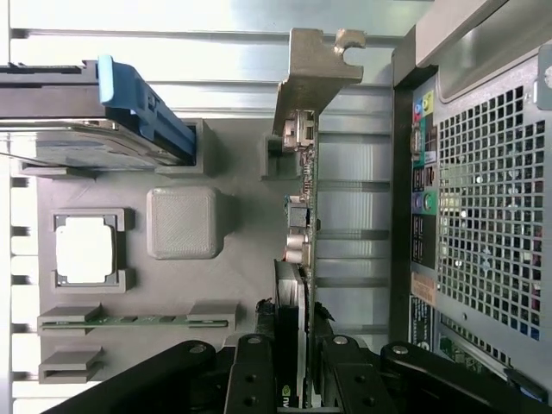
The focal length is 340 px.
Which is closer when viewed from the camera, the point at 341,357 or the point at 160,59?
the point at 341,357

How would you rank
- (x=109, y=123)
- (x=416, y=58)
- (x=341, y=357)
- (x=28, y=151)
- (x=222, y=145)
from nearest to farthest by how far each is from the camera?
(x=341, y=357), (x=109, y=123), (x=28, y=151), (x=416, y=58), (x=222, y=145)

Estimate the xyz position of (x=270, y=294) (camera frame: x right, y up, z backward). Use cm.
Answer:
(-0.4, -6.8, -27.5)

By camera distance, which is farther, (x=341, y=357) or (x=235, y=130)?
(x=235, y=130)

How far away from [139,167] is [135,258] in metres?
0.07

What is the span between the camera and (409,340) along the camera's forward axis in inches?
10.47

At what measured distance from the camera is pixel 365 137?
0.28m

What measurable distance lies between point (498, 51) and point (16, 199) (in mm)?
348

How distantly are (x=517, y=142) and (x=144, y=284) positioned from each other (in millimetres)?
261

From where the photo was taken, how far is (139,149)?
6.88 inches

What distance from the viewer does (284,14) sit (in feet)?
0.90

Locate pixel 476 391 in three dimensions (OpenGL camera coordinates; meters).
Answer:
(0.049, -0.044, -0.081)

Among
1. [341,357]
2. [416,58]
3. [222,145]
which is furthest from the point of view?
[222,145]

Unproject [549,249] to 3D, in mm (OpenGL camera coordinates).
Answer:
(109, -15, -134)

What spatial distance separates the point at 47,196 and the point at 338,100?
0.809ft

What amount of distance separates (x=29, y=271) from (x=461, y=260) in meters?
0.32

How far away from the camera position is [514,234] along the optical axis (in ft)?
0.50

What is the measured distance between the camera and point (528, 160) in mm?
146

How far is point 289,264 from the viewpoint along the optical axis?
0.496 feet

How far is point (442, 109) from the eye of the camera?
0.22m

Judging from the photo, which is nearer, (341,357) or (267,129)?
(341,357)

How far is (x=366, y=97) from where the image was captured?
0.914 feet

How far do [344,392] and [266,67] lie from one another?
0.26m
